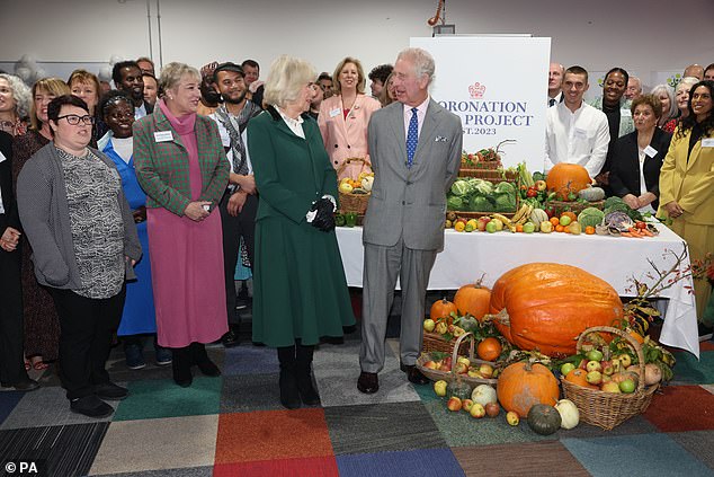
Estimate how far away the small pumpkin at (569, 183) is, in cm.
399.8
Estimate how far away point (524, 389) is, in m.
2.94
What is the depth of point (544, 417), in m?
2.80
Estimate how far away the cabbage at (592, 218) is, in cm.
367.6
